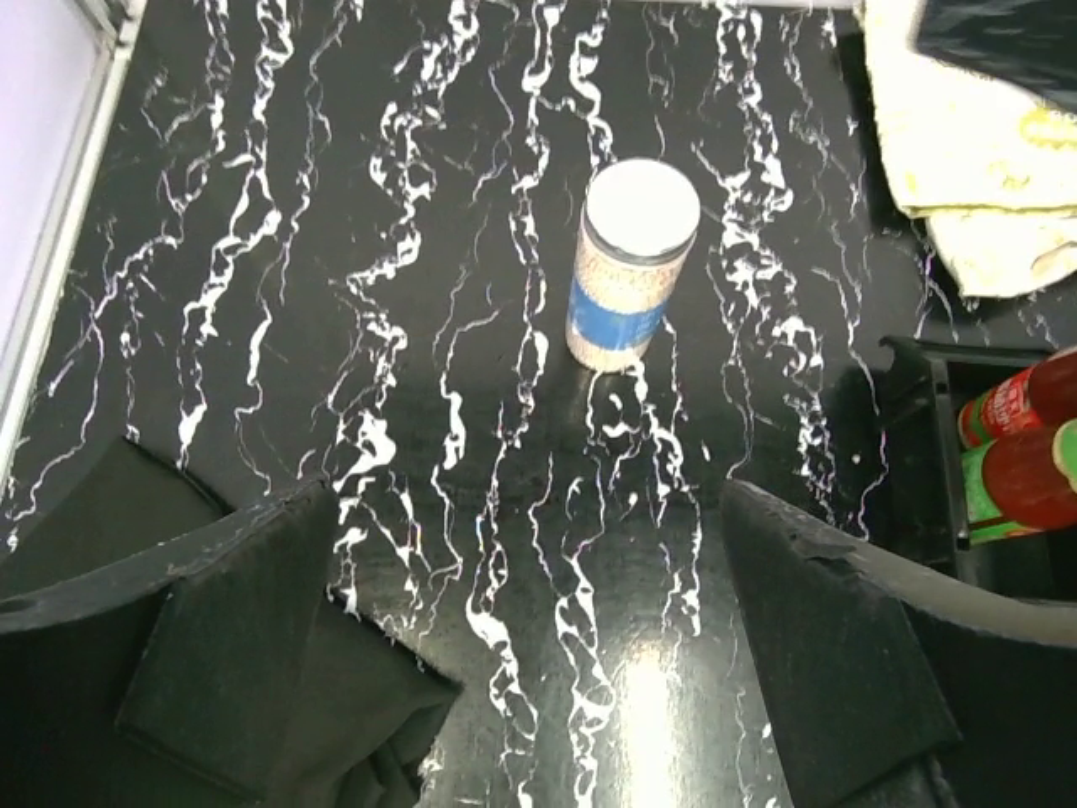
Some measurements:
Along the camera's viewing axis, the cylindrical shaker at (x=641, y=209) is 32 centimetres out.
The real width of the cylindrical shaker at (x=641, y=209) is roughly 5 centimetres.
